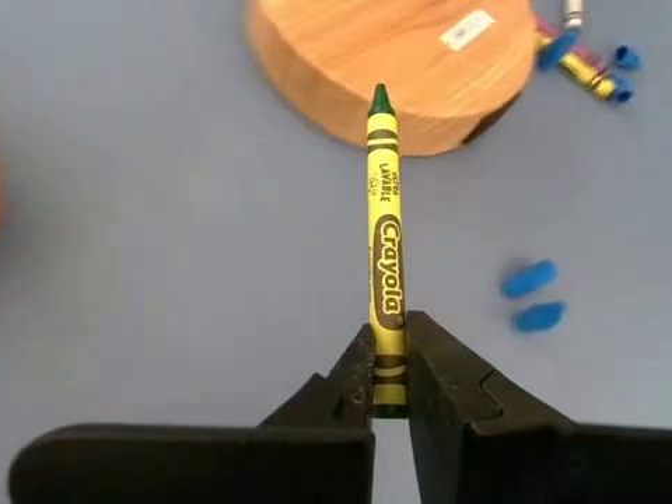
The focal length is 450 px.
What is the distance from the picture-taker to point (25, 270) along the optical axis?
0.152m

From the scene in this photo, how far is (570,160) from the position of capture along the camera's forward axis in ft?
0.810

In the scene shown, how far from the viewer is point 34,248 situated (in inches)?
6.11

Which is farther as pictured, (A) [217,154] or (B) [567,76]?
(B) [567,76]

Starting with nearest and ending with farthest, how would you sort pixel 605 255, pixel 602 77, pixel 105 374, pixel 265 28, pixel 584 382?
1. pixel 105 374
2. pixel 265 28
3. pixel 584 382
4. pixel 605 255
5. pixel 602 77

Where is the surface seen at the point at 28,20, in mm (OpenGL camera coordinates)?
(-126, 95, -183)

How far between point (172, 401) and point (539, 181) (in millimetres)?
201

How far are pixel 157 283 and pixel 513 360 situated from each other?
0.489ft

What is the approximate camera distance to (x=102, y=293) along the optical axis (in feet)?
0.515

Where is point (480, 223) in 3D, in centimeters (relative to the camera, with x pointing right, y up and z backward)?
(6.8, 1.3, -21.5)

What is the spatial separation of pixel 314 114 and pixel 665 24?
0.287m

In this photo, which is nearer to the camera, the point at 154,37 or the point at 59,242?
the point at 59,242

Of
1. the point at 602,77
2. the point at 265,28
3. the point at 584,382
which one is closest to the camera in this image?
the point at 265,28

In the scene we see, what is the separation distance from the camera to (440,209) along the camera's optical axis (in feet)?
0.693

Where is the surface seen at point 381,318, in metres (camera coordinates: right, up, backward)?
(0.010, -0.014, -0.097)

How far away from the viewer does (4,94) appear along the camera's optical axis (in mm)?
170

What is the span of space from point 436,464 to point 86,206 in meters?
0.153

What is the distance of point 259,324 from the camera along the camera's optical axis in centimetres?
16.9

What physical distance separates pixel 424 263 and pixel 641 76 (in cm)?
21.7

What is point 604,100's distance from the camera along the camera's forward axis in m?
0.272

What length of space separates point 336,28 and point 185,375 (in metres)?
0.148

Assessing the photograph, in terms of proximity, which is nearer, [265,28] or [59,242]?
[59,242]

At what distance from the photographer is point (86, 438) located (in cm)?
3.5
